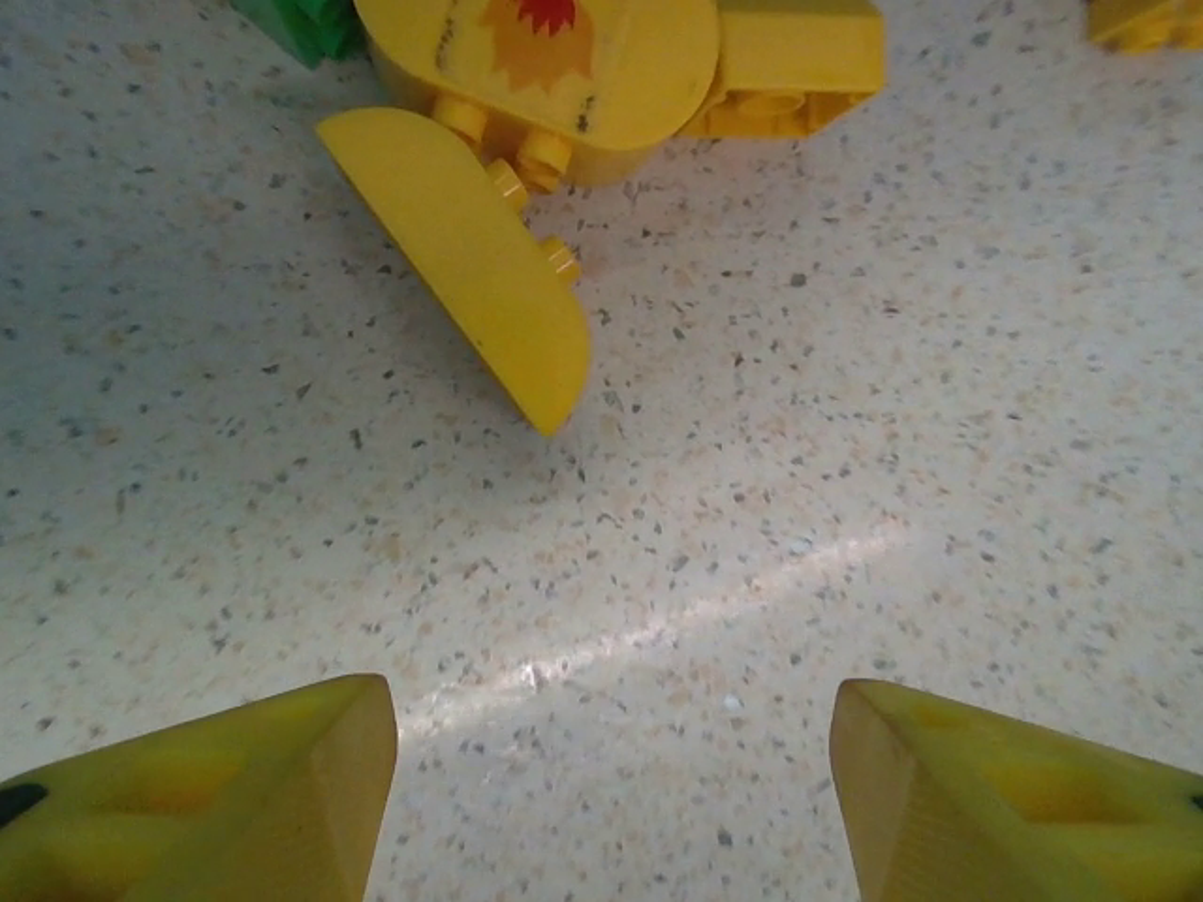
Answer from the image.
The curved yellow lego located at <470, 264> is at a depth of 0.12 m.
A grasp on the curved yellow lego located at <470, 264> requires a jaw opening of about 0.02 m.
